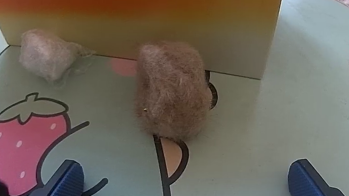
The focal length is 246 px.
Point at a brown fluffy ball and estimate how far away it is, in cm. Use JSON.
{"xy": [172, 96], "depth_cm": 11.0}
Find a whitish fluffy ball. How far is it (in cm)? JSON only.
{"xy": [46, 56], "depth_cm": 13.9}
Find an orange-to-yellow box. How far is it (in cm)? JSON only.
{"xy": [138, 20], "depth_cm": 14.5}
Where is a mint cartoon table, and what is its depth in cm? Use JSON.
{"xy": [297, 108], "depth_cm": 14.4}
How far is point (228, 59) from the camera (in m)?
0.153
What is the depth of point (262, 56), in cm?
14.6
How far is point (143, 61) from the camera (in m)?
0.116
